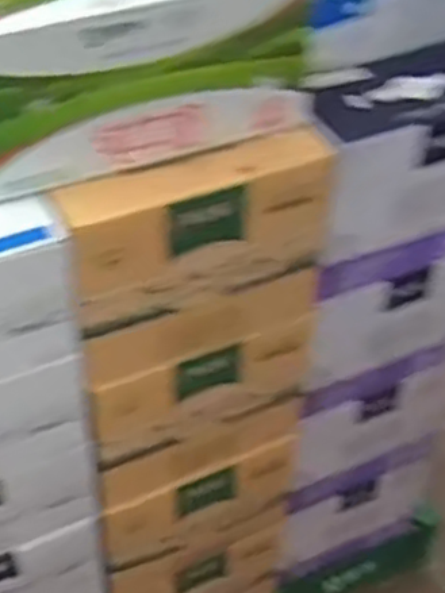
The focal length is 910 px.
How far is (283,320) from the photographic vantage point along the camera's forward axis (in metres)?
0.987

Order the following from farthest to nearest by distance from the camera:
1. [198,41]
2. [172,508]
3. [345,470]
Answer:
[345,470], [172,508], [198,41]

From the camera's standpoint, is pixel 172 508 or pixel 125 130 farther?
pixel 172 508

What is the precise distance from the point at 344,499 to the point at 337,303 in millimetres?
424

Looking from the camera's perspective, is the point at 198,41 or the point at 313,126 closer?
the point at 198,41

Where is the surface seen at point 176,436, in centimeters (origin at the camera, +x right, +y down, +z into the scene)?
(-5.2, 15.9, 102.3)

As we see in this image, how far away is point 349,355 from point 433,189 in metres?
0.234

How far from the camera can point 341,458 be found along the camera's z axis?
4.060 ft

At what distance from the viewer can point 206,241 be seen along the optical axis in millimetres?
858

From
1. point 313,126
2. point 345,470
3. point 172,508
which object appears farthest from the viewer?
point 345,470

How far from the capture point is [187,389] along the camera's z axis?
0.979m

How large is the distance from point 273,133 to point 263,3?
13.2 cm

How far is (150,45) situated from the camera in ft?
2.531

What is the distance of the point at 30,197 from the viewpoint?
31.29 inches

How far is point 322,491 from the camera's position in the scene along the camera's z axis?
1.279 metres

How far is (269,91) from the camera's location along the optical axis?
0.853m

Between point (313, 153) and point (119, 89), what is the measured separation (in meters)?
0.188

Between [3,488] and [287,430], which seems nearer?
[3,488]

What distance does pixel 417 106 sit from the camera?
35.76 inches

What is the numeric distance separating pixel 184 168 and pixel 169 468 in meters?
0.382

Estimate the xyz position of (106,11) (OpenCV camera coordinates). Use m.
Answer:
(-0.094, -0.229, 0.741)

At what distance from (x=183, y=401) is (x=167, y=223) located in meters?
0.251

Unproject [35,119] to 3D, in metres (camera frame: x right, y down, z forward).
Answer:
(-0.157, -0.148, 0.768)
